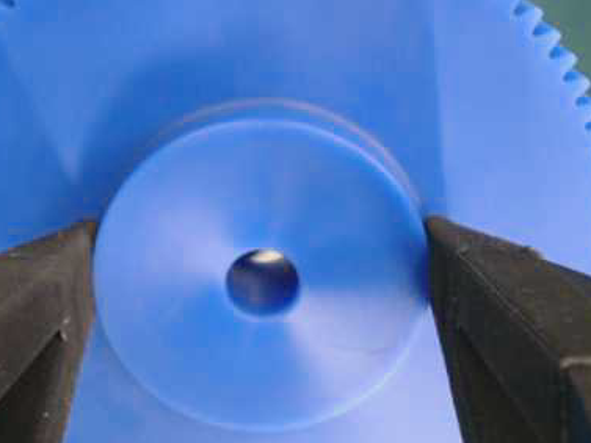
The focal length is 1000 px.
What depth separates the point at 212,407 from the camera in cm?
16.8

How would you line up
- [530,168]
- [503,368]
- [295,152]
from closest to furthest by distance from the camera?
[503,368] < [295,152] < [530,168]

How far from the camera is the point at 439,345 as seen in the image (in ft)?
0.56

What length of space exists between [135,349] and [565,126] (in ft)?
0.27

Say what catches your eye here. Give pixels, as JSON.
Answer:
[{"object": "large gear", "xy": [279, 104]}]

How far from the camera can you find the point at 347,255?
6.25 inches

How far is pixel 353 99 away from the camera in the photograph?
16.8 centimetres

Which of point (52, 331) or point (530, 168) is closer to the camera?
point (52, 331)

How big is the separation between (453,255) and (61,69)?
7.3cm

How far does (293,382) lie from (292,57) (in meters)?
0.05

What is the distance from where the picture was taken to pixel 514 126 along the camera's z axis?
17.1cm

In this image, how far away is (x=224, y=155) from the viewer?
153mm

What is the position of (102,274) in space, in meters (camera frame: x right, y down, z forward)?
(-0.031, 0.008, 0.159)

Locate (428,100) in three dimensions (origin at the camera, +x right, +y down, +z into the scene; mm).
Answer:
(23, -21, 169)

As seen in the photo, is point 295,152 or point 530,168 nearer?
point 295,152

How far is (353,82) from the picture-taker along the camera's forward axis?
6.59 inches

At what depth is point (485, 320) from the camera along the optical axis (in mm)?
128
